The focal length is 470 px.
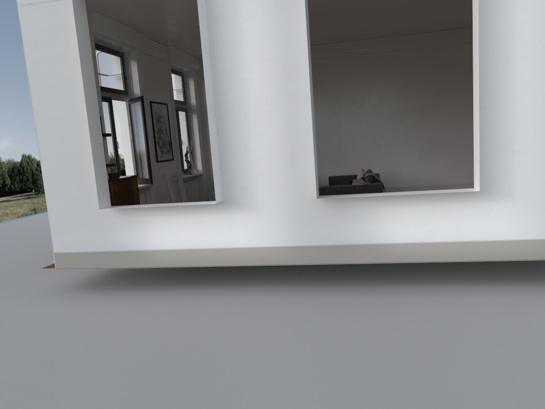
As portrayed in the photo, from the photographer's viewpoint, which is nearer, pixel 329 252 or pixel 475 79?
pixel 475 79

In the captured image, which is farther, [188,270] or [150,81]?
[150,81]

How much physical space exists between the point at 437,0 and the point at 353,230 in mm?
5524

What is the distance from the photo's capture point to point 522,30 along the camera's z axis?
17.2 ft

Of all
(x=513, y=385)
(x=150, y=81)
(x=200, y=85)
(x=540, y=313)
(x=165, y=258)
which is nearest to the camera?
(x=513, y=385)

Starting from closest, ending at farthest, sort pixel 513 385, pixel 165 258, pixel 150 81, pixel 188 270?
pixel 513 385 → pixel 165 258 → pixel 188 270 → pixel 150 81

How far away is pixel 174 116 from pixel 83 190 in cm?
515

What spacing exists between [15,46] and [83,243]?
22.4 feet

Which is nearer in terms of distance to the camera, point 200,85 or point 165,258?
point 165,258

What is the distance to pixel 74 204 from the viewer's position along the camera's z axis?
6.70 meters

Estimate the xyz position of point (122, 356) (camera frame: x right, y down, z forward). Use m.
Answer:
(-1.50, 1.41, 4.72)

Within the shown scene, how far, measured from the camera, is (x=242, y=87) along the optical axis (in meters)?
5.96

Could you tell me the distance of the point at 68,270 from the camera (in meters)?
8.46

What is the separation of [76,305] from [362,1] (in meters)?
7.01

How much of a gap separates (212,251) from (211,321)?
121 centimetres

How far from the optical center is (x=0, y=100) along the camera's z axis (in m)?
10.4

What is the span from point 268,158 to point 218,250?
142 centimetres

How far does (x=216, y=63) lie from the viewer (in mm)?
5974

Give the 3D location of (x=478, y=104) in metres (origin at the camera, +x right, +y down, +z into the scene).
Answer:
(2.28, -1.22, 5.23)

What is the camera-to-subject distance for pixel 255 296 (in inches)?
245

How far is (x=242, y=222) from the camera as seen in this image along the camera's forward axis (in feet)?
20.5

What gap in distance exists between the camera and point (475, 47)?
206 inches

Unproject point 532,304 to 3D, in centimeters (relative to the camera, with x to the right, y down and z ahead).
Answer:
(289, 100, 525)
